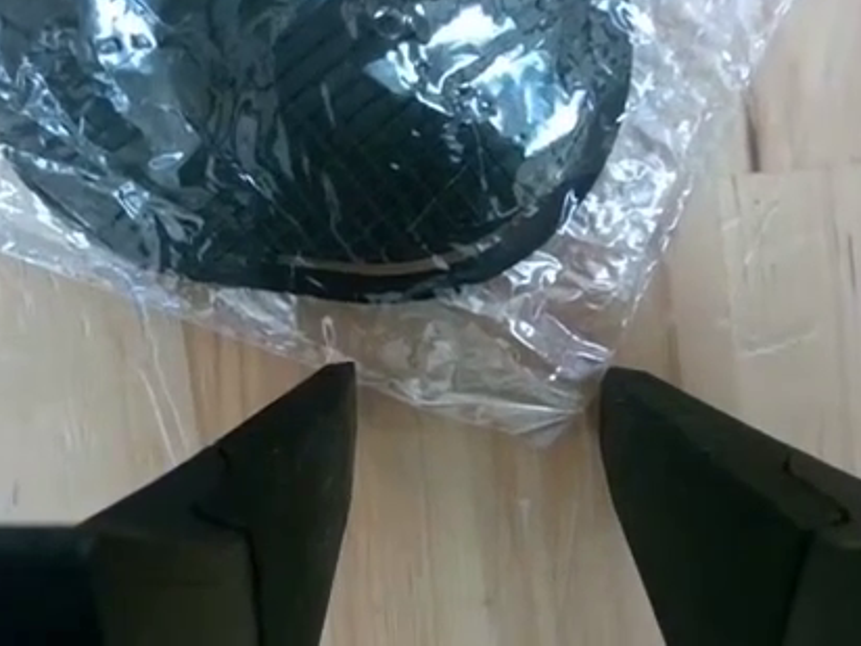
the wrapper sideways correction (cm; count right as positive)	-2.3
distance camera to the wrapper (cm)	9.4
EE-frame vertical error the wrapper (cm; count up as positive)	4.3
